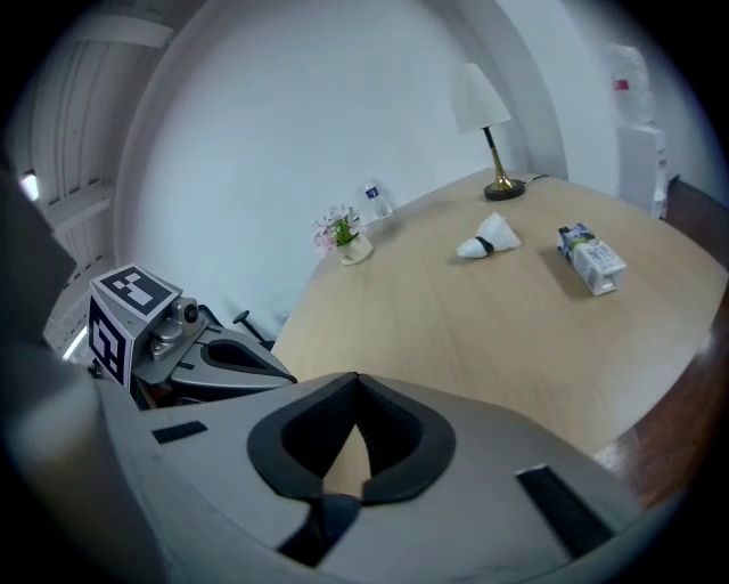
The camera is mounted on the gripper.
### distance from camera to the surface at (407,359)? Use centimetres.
22.8 centimetres

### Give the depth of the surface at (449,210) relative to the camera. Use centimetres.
50.7 centimetres

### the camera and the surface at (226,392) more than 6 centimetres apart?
yes

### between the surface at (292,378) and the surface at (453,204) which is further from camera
the surface at (453,204)

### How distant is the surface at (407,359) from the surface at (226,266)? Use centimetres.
152.3 centimetres

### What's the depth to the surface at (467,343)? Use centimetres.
19.4 centimetres

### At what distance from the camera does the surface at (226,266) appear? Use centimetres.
118.3 centimetres

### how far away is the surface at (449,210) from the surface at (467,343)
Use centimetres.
48.8 centimetres

